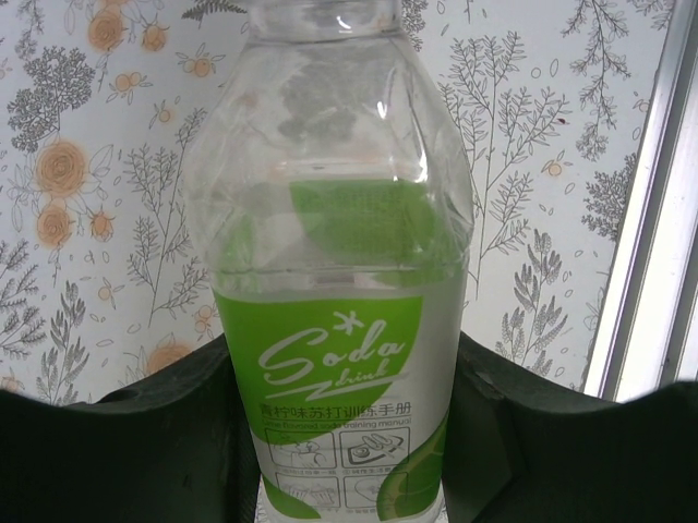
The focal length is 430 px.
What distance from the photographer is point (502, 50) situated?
26.9 cm

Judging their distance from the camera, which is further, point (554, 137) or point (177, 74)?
point (177, 74)

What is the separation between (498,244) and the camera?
265 millimetres

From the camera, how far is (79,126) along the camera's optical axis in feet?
1.014

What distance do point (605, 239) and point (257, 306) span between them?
0.250 meters

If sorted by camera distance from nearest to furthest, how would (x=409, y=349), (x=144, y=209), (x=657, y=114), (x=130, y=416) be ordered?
(x=130, y=416) → (x=409, y=349) → (x=657, y=114) → (x=144, y=209)

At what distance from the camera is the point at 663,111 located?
25.5cm

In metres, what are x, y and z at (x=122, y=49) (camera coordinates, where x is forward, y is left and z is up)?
(0.307, 0.161, 0.155)

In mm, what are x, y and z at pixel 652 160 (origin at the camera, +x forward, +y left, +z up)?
(255, -186, 61)

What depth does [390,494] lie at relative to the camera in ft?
0.339

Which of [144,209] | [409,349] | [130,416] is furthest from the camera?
[144,209]

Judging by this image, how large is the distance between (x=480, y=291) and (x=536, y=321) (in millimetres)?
38

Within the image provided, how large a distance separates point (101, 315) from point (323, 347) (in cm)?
27.8

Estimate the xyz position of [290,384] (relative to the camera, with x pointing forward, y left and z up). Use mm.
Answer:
(86, 11, -24)

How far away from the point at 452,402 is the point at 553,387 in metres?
0.027

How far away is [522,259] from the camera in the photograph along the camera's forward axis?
0.263 metres

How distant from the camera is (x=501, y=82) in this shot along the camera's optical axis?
26.9cm

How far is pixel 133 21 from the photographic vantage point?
0.306m

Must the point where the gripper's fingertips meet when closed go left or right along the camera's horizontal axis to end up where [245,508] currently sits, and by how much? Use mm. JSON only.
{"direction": "left", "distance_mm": 27}

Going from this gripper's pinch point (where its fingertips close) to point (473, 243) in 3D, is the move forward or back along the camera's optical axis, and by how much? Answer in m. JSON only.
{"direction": "forward", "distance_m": 0.117}

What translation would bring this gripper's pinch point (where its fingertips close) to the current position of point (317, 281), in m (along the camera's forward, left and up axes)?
(-0.073, 0.006, 0.015)

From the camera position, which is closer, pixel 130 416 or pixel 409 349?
pixel 130 416

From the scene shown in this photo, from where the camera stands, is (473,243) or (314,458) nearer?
(314,458)

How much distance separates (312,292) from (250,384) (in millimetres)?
28

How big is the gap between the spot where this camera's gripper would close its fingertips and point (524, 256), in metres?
0.159

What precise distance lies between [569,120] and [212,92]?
0.774 ft

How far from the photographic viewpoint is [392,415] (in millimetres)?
90
